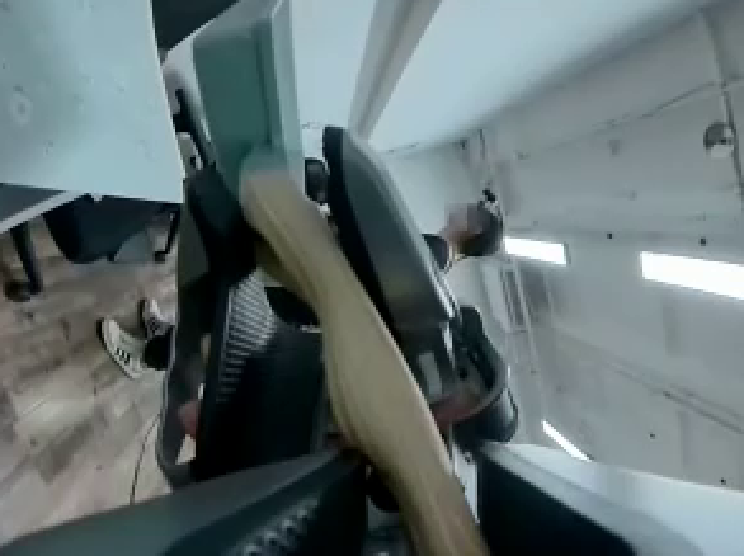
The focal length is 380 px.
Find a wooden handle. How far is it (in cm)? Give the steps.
Position in the image: (354, 349)
Edges: (333, 416), (415, 380)
Span in the image = sqrt((415 - 333)^2 + (416 - 380)^2) = 90 px
Physical span: about 2.3 cm
Distance from the camera = focal length * physical span / span in the image = 380 * 2.3 / 90 = 9.7 cm
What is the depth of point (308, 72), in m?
1.766
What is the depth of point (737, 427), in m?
2.154
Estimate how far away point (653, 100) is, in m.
2.104
